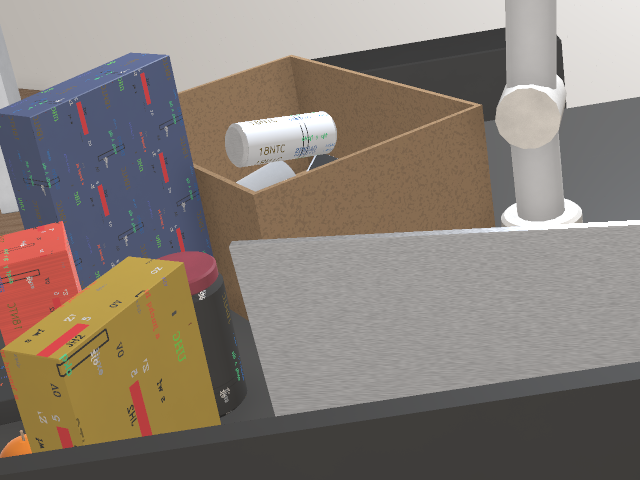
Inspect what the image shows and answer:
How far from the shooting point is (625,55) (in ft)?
11.742

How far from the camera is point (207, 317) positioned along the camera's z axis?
108.1 centimetres

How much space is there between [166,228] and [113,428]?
0.385m

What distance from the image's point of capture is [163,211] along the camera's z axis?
124.3 cm

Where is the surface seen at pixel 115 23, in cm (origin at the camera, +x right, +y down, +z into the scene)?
(-85.3, -90.3, 491.5)

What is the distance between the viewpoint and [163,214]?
124.4 centimetres

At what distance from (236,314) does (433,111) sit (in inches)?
13.03

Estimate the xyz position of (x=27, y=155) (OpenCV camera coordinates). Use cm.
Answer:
(-27.7, -8.0, 111.8)

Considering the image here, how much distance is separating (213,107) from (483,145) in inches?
16.36

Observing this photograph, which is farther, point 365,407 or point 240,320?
point 240,320

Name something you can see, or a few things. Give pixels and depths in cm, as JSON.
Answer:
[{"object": "laptop", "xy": [437, 309], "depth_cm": 92.6}]

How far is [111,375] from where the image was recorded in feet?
2.925

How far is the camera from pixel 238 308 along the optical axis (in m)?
1.309

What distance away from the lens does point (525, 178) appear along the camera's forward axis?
4.303 feet

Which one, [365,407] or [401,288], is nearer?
[365,407]

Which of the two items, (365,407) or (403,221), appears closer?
(365,407)

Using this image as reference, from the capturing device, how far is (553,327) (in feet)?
2.998

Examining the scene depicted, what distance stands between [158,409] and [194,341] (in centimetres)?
6.7
